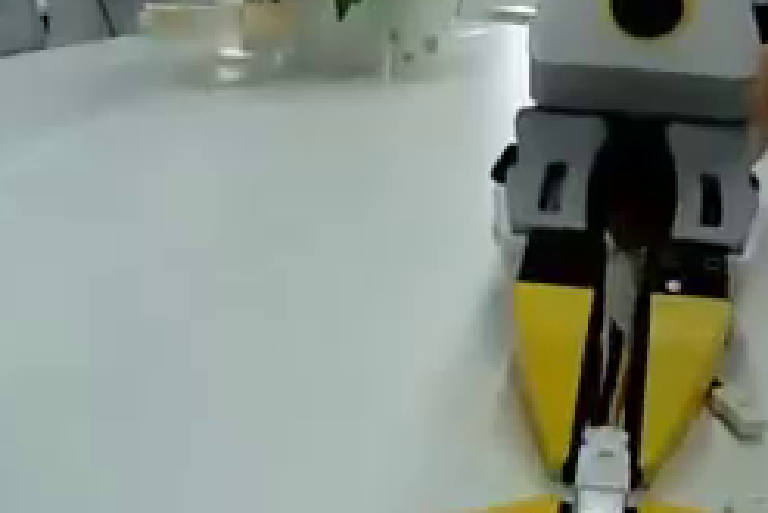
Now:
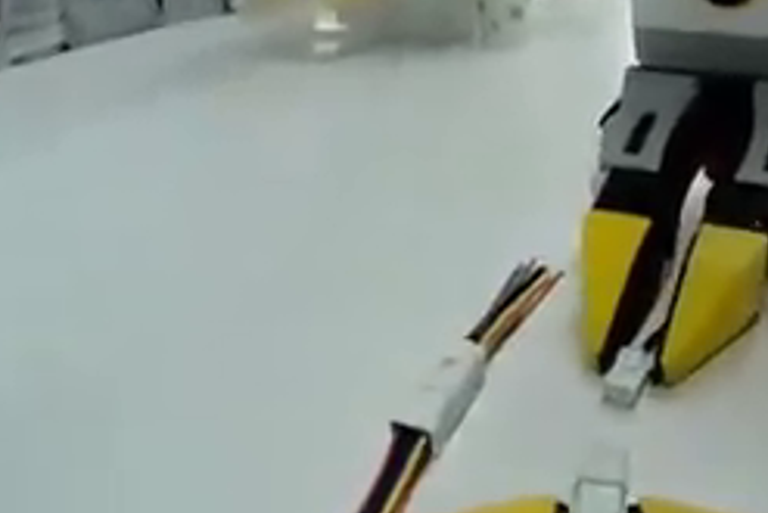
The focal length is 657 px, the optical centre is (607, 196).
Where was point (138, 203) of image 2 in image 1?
[65, 242]
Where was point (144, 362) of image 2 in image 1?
[121, 446]
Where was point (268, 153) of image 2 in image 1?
[202, 188]
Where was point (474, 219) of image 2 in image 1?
[456, 264]
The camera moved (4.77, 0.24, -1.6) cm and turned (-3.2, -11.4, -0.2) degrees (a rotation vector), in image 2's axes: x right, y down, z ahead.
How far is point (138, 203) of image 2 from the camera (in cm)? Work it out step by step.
Match in image 1: (65, 242)
Lens distortion: too large to triangulate
Estimated depth ≈ 25.8 cm
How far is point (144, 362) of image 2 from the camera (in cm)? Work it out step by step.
Match in image 1: (121, 446)
Lens distortion: too large to triangulate
Estimated depth ≈ 15.5 cm
